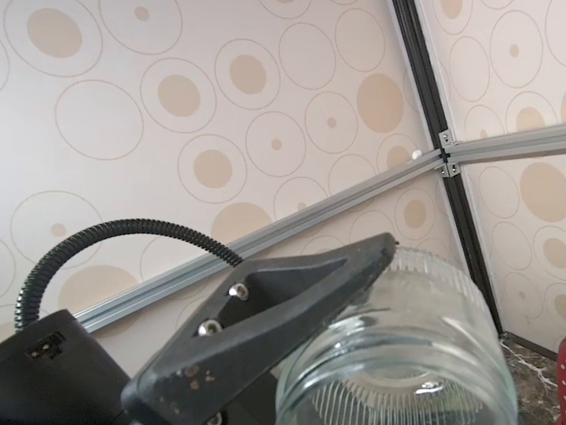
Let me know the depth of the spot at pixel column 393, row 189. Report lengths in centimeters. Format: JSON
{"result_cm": 77.1}

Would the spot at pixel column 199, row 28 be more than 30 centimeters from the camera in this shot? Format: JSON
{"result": true}

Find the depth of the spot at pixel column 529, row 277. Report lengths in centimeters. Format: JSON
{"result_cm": 67.3}

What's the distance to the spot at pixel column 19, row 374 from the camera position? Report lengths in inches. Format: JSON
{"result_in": 7.0}

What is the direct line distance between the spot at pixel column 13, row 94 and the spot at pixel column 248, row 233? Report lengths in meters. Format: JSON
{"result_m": 0.344}

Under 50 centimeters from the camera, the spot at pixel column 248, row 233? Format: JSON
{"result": false}

